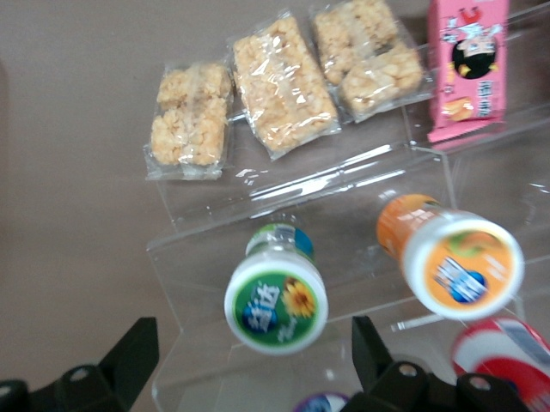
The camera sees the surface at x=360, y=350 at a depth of 0.121 m.
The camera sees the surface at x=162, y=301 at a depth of 0.364 m.
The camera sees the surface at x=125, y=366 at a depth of 0.110 m.
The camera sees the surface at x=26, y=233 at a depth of 0.356 m.
